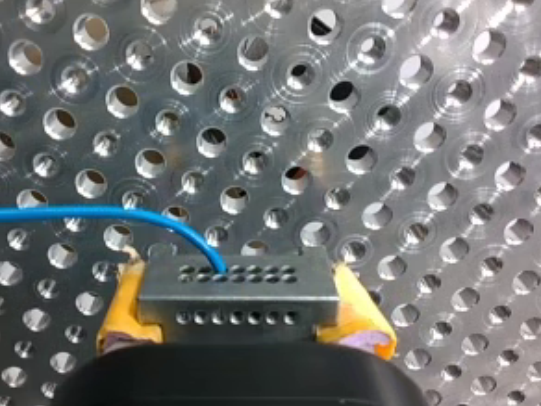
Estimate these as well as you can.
Query: distance from camera to point (180, 340)? In mm, please. A rough figure will do. Write numbers in words.
Result: one hundred fourteen millimetres
Query: What distance is point (523, 219) from the camera at? In mm, please. A rough figure will do. Write numbers in words.
Result: one hundred eighty-two millimetres
Query: How far apart are point (180, 340) and point (523, 219) in real space, point to point? In mm, please. A rough figure will do. Write numbers in words.
Result: one hundred twenty-one millimetres
Query: Looking at this photo, what's the depth of point (315, 10)? In mm, please. A rough figure will do. Write numbers in words.
Result: one hundred fifty-one millimetres
